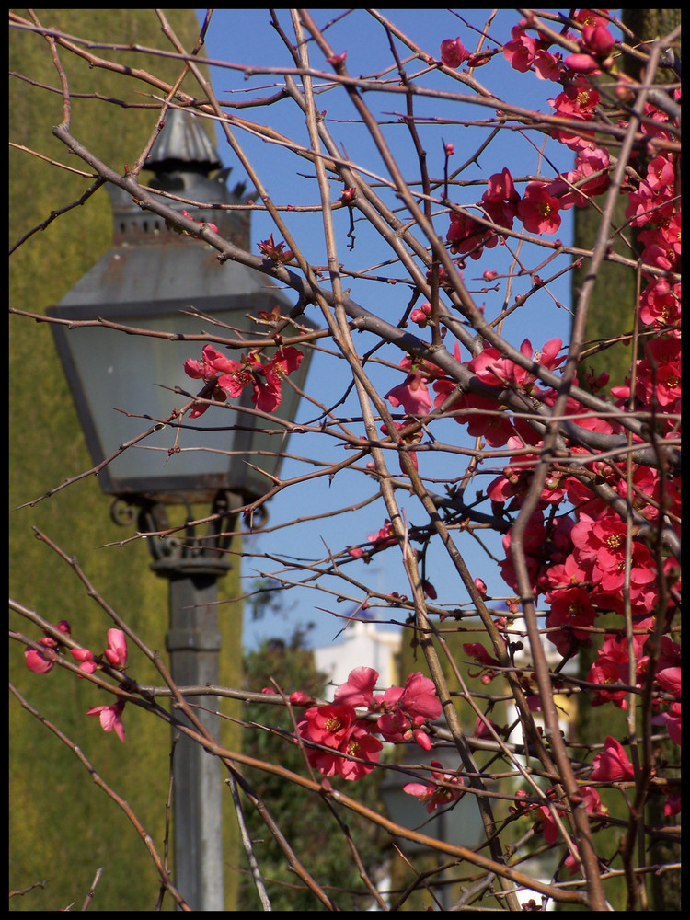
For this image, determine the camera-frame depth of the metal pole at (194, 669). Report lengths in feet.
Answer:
8.7
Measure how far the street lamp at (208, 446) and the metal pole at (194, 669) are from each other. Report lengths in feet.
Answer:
1.3
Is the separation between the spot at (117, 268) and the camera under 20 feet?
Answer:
yes
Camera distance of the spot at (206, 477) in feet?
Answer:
8.9
